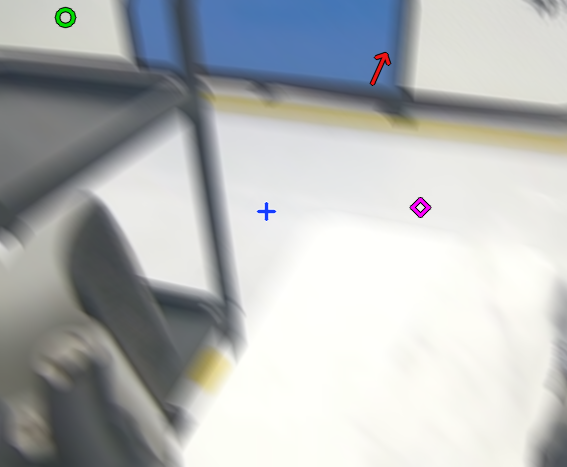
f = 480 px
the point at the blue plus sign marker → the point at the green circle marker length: 1.85m
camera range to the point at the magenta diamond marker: 1.69m
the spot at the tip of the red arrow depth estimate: 2.24m
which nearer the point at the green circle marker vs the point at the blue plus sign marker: The point at the blue plus sign marker
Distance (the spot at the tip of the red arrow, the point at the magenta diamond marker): 0.95m
